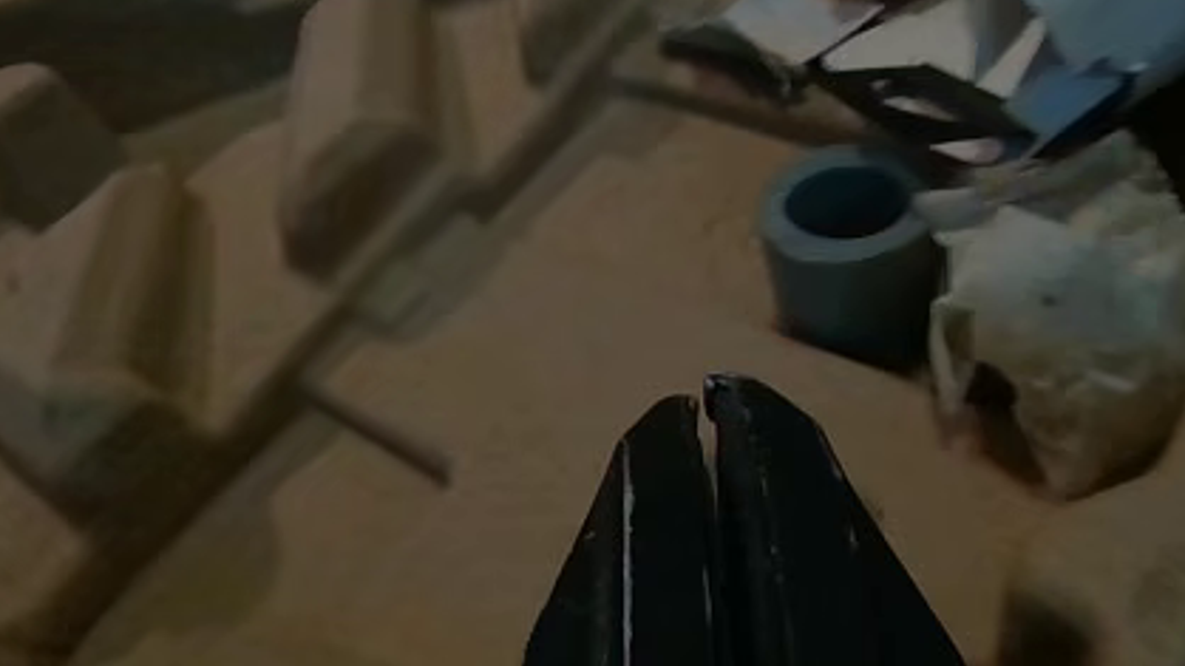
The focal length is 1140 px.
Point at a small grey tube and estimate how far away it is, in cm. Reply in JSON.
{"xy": [854, 250], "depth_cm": 16.9}
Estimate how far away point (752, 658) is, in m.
0.071
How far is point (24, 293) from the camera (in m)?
0.207
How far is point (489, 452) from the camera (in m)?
0.185
